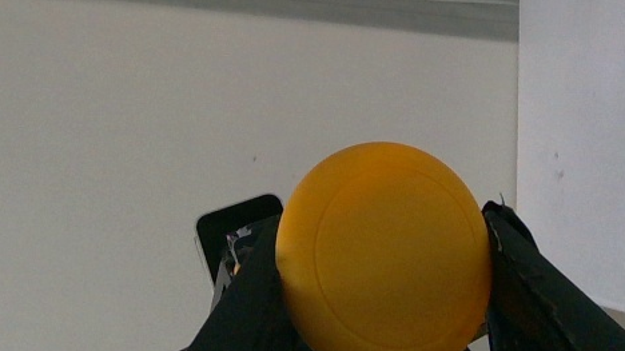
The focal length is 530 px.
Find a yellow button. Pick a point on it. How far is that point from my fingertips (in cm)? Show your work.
Where the fingertips would meet: pixel (360, 224), depth: about 10.0 cm
Yellow button: pixel (385, 252), depth: about 8.4 cm
Forward = object depth - fingertip depth = 8.4 - 10.0 = -1.6 cm
Right of the fingertips: about 0.3 cm
Down from the fingertips: about 0.1 cm
Total distance = sqrt(forward^2 + right^2 + down^2) = sqrt((-1.6)^2 + 0.3^2 + 0.1^2) = 1.6 cm
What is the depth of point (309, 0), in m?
0.907
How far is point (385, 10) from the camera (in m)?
0.907
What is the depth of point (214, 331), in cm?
7.0
